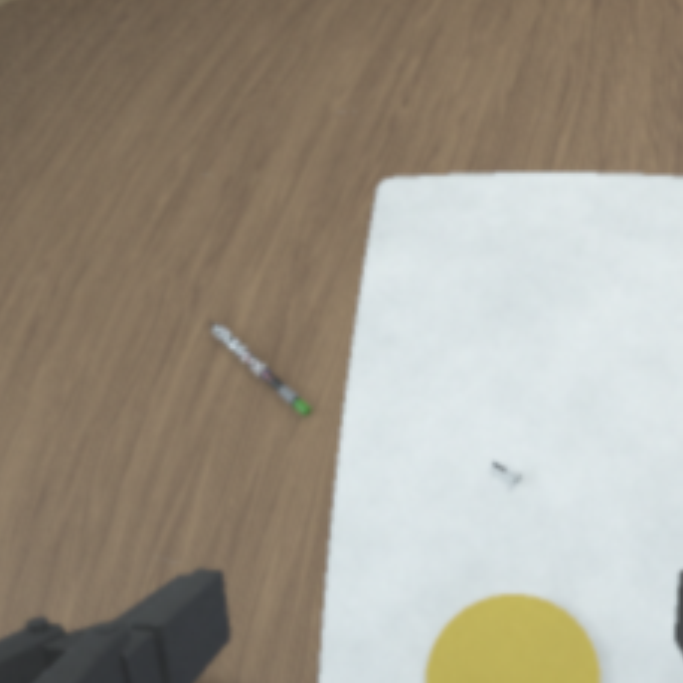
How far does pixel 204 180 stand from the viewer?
58.8 centimetres

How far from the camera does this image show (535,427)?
0.390 meters

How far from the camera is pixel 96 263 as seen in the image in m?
0.571

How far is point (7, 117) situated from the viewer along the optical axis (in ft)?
2.548

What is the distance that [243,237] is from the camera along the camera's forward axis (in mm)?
537

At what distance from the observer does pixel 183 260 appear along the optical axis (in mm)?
541

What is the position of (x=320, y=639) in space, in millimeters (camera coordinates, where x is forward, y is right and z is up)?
(359, -16, -161)

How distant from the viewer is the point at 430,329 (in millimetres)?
445

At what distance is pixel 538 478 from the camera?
14.70 inches

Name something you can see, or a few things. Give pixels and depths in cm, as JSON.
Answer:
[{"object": "coaster", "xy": [514, 678], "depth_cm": 31.5}, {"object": "pen", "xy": [260, 368], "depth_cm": 45.7}]

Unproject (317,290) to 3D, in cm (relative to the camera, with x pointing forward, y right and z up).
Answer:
(48.8, -1.7, 3.5)
